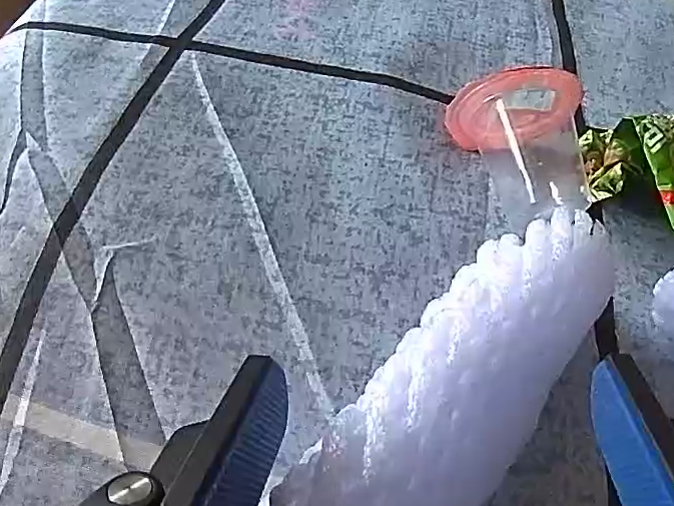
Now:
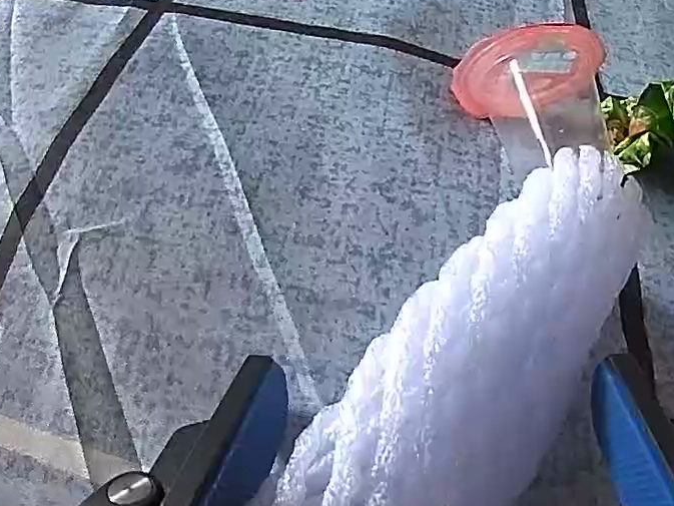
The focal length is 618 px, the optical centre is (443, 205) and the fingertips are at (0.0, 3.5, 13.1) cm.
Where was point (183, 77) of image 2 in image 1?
[204, 111]
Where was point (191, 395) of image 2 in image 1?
[215, 388]
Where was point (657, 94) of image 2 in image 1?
[629, 128]
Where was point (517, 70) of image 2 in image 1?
[503, 108]
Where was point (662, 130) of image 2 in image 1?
[634, 160]
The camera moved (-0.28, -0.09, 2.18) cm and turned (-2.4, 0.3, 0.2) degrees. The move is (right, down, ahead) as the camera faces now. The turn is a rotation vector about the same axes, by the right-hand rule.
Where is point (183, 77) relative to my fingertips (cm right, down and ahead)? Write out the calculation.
Match in image 1: (204, 111)
Lens distortion: too large to triangulate
Estimated depth ≈ 17.9 cm
Right of the camera ≈ -8.2 cm
Down from the camera ≈ -4.0 cm
Offset = (right, down, depth) - fingertips = (-8.2, -4.0, 17.9) - (0.0, 3.5, 13.1) = (-8.2, -7.5, 4.8) cm
Between the fingers? no
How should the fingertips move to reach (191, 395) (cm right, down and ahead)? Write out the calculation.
Match in image 1: (215, 388)
Lens distortion: significant, but it mostly cancels in the depth
With the camera's turn undone = (215, 388) rotated by (2.4, -0.3, -0.2) degrees = (215, 361)
Shift in y = 361 - 395 = -34 px
Pixels from centre = 361 - 205 = 156 px
Depth = (focal length * move down - pixels from centre * move ahead) / shift = (618 * (-0.09) - 156 * 2.18) / (-34) = (-55.62 - 340.08) / (-34) = -395.7 / (-34) = 11.6 cm
Right of the camera ≈ -5.2 cm
Down from the camera ≈ 3.9 cm
Offset = (right, down, depth) - fingertips = (-5.2, 3.9, 11.6) - (0.0, 3.5, 13.1) = (-5.2, 0.4, -1.5) cm
Between the fingers? no
